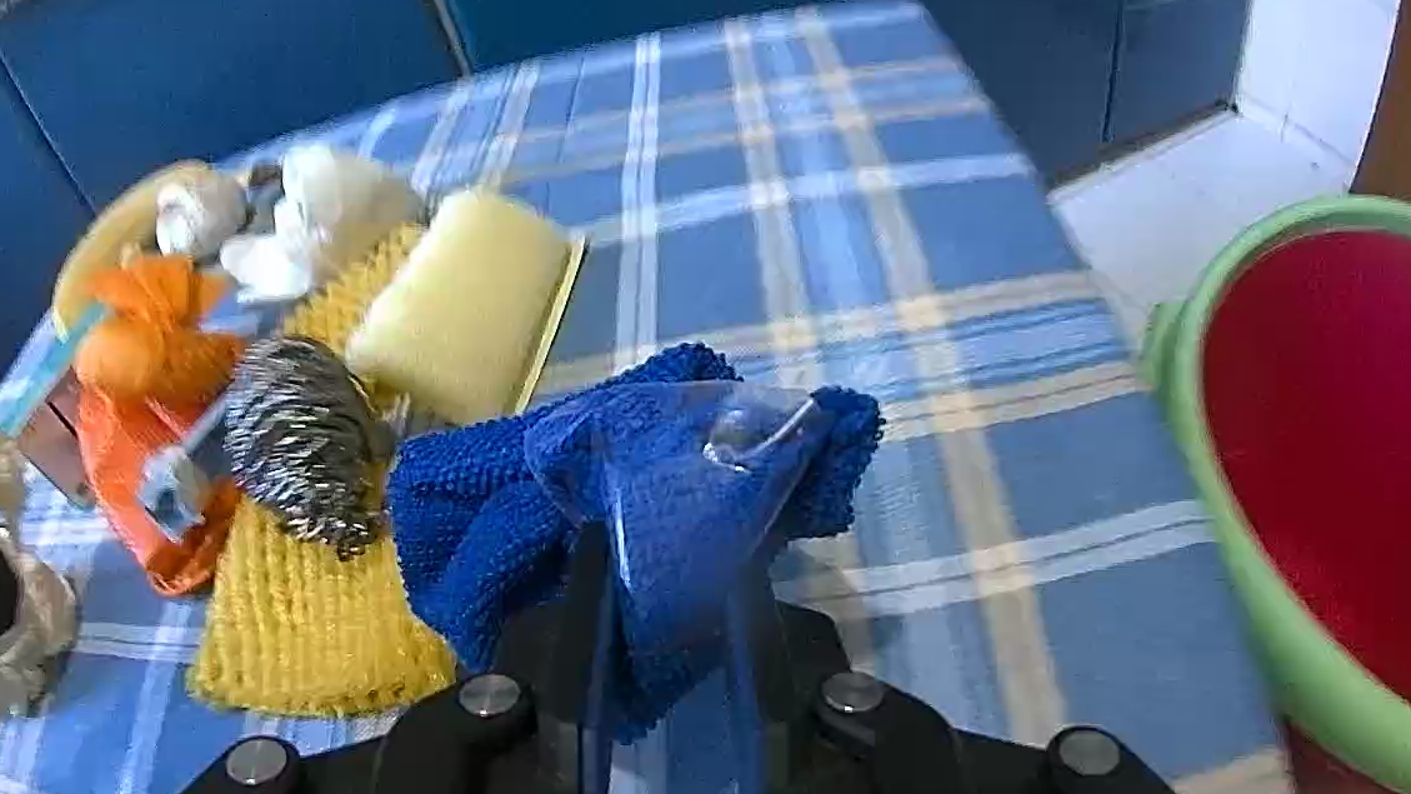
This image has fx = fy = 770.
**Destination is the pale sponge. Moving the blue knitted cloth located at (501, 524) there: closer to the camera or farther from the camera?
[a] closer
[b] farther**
b

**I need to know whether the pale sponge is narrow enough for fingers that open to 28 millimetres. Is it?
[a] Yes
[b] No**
b

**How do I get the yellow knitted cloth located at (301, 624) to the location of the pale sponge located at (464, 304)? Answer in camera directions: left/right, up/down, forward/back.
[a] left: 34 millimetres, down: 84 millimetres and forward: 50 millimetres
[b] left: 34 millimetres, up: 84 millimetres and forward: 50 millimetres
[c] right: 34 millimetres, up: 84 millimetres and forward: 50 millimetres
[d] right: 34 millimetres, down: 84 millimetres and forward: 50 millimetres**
c

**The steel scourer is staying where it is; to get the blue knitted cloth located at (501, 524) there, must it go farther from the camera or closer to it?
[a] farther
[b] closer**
a

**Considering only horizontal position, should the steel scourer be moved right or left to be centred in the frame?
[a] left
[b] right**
b

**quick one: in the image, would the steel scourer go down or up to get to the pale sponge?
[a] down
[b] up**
b

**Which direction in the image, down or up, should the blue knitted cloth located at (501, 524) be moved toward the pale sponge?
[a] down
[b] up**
b

